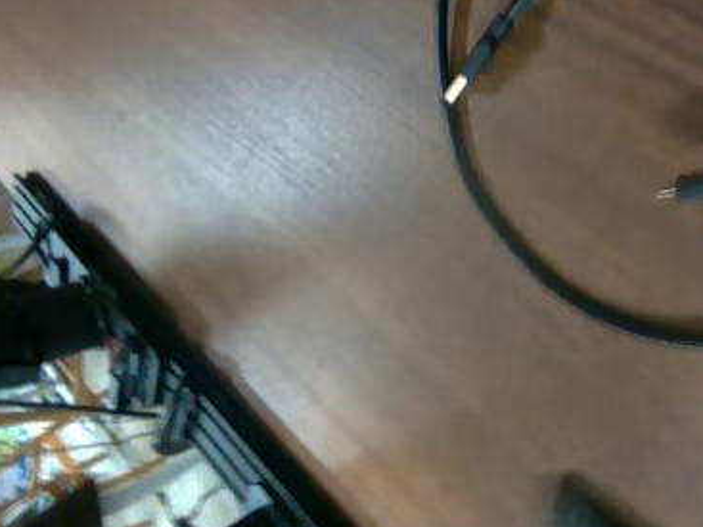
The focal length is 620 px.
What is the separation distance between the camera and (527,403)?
0.30 m

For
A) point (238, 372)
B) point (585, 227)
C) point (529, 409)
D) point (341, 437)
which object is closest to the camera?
point (585, 227)

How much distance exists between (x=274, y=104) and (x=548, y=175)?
0.17m

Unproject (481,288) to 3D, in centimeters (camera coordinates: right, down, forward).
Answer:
(6.2, 1.2, 30.2)

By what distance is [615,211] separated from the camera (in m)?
0.25

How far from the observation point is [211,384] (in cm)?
47.6

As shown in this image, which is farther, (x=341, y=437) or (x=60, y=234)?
(x=60, y=234)

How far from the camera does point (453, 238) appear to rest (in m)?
0.31

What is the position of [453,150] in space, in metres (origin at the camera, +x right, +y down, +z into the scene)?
(0.047, -0.053, 0.297)

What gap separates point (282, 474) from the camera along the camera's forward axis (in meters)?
0.43

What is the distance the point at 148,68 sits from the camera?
454mm

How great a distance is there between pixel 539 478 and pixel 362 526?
14.6 centimetres

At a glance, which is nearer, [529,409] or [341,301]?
[529,409]

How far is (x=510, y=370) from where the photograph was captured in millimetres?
301

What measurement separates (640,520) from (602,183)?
14.8cm

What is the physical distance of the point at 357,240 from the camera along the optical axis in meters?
0.35

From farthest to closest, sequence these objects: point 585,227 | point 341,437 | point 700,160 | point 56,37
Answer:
point 56,37
point 341,437
point 585,227
point 700,160

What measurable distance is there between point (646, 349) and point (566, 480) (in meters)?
0.08

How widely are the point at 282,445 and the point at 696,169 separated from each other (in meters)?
0.32

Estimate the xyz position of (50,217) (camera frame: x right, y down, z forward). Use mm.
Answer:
(-287, -44, 580)

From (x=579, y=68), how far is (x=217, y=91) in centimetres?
23.8

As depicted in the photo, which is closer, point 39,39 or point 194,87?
point 194,87

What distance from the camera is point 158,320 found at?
51.4 cm
